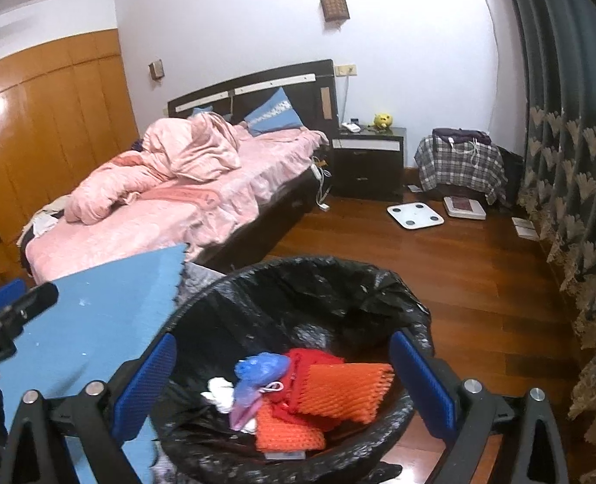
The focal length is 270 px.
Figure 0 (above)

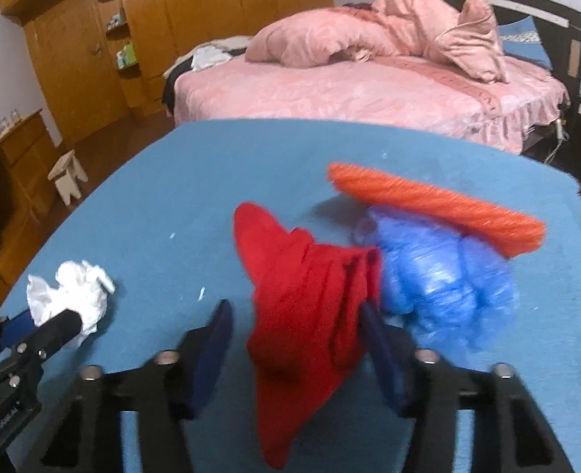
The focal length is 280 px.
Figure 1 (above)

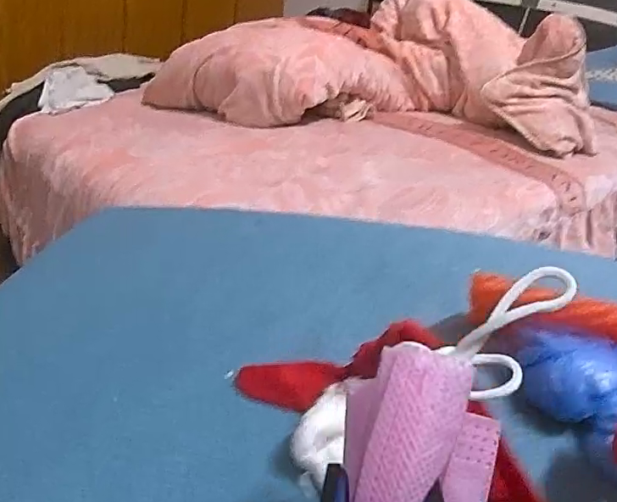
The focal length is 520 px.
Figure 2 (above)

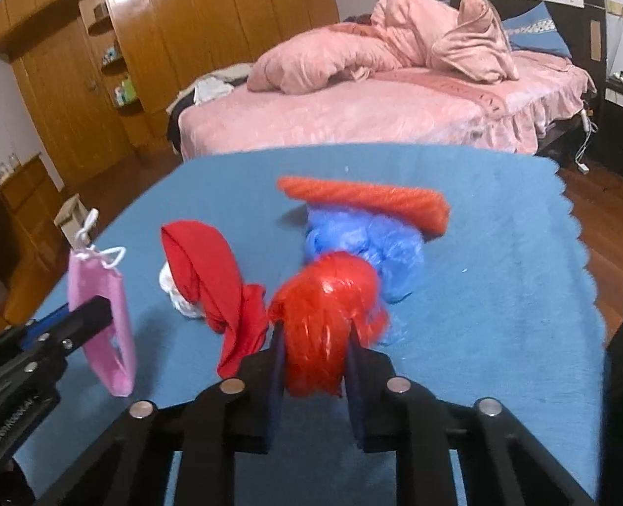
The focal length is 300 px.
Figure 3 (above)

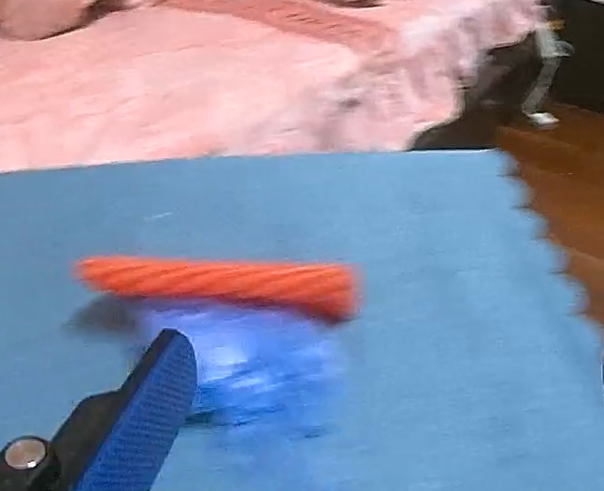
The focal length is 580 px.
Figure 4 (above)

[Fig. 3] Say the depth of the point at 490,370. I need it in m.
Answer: 0.141m.
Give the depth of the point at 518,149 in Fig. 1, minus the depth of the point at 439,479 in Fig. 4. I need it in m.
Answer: 0.433m.
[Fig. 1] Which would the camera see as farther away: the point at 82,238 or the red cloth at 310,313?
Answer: The point at 82,238.
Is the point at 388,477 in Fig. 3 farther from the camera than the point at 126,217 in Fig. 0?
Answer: No.
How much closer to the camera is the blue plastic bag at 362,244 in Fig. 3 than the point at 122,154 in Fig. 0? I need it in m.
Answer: 1.191m.
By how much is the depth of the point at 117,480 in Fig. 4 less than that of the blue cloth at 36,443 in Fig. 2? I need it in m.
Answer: 0.133m.
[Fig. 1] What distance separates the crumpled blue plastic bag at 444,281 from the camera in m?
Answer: 0.114m.
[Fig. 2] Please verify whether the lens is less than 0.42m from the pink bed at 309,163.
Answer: No.
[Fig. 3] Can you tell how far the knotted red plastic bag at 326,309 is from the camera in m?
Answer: 0.119m.
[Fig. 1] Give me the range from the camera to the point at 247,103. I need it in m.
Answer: 0.539m.
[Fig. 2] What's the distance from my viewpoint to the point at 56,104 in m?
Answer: 1.280m.
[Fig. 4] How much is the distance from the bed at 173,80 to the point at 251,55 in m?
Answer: 0.130m.
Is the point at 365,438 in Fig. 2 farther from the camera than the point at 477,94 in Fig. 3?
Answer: No.
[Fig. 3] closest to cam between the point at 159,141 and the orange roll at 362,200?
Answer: The orange roll at 362,200.
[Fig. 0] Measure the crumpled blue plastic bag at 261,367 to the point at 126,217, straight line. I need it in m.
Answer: 0.955m.
